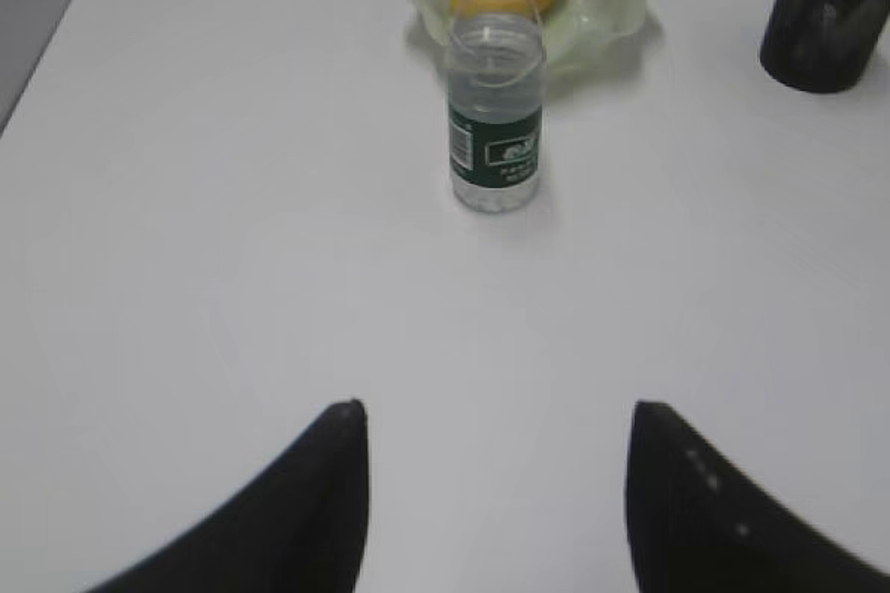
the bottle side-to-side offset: Right: 0.5 cm
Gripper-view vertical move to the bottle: Up
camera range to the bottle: 40.0 cm
